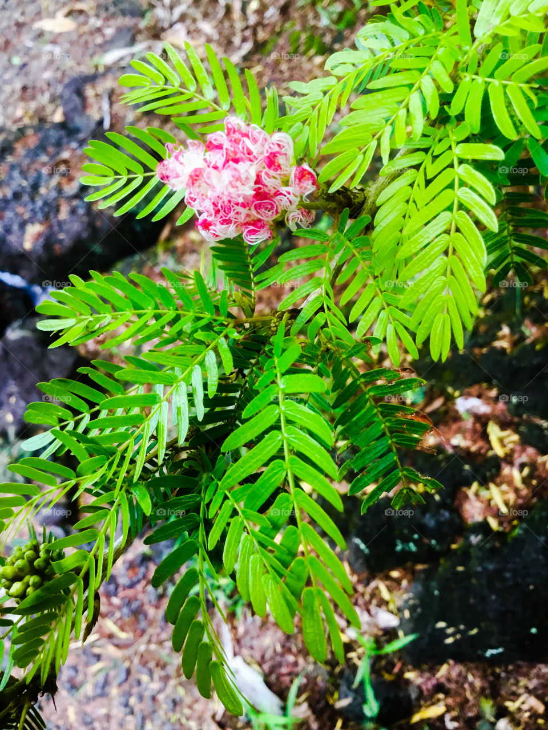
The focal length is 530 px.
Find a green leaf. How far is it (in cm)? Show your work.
Position in the image: (313, 625)
Edges: (307, 586), (320, 662)
Size in the image = √((320 − 307)² + (662 − 586)²) = 77 px
Actual size ≈ 1.4 cm
Depth = focal length × actual size / size in the image = 530 × 1.4 / 77 = 9.6 cm
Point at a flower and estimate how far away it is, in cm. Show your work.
Position in the image: (241, 181)
Edges: (161, 162), (305, 197)
Size in the image = √((305 − 161)² + (197 − 162)²) = 148 px
Actual size ≈ 3.9 cm
Depth = focal length × actual size / size in the image = 530 × 3.9 / 148 = 14.0 cm
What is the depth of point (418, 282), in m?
0.117
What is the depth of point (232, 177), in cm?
13.5
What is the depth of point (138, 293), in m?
0.138
